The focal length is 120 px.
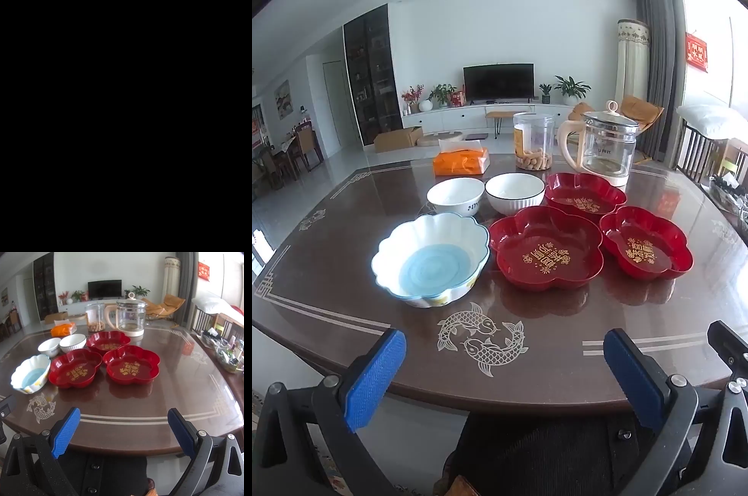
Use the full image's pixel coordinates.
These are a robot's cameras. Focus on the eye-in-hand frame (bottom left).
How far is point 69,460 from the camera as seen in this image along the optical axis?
0.184m

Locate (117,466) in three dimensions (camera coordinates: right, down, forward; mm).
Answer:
(-10, 196, 189)

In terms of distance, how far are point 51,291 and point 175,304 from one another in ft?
10.385

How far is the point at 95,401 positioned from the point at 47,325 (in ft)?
10.988

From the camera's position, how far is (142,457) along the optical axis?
205mm

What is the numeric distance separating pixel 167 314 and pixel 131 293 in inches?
66.23

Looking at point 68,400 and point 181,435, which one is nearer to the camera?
point 181,435

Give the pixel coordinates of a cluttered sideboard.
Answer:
[231,357]

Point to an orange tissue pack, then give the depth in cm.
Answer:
[64,329], 57.3 cm

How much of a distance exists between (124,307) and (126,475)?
1.981 feet

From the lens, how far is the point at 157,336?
580mm

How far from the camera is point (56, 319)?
7.942 ft

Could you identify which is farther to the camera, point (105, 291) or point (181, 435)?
point (105, 291)

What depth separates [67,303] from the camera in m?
2.449

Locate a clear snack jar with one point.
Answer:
[95, 317]

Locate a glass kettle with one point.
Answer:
[131, 316]

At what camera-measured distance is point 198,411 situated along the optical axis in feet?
0.838

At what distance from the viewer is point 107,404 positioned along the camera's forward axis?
0.281 m

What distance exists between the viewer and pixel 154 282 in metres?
2.111

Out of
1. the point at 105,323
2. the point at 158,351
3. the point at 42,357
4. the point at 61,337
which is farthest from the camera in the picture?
the point at 105,323

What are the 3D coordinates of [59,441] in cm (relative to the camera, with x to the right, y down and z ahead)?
(-4.4, 4.7, 6.2)
